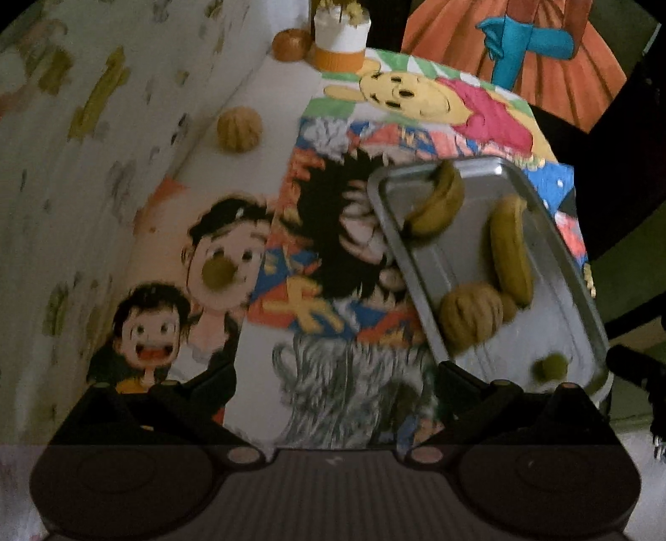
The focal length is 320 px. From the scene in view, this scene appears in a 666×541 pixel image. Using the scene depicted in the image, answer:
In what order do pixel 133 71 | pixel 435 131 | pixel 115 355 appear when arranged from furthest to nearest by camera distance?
pixel 435 131 → pixel 115 355 → pixel 133 71

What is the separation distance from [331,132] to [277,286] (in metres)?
0.206

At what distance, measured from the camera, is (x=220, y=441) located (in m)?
0.064

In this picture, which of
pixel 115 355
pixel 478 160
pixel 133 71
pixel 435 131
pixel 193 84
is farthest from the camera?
pixel 435 131

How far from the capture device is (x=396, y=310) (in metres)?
0.257

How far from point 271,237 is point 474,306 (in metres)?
0.181

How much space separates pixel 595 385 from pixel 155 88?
503 millimetres

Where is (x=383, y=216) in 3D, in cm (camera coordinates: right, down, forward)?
(4.7, -5.0, 28.6)

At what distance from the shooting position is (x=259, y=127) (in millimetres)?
321

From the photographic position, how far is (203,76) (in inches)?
10.28

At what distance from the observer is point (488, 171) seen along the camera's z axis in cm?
33.0

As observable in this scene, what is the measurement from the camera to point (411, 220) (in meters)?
0.272

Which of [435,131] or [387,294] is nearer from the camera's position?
[387,294]

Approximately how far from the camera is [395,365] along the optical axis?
0.768 feet

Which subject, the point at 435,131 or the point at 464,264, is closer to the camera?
the point at 464,264

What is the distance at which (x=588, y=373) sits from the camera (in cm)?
23.0

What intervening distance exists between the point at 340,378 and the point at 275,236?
0.448ft

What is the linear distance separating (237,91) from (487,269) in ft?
1.329

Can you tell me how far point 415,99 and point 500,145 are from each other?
14.5cm

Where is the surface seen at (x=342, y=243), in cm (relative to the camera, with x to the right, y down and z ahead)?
(0.9, -2.4, 28.3)

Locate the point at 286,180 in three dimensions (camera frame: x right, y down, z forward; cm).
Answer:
(-4.8, -9.3, 31.3)

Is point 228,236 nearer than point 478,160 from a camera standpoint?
Yes

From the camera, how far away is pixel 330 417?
212mm
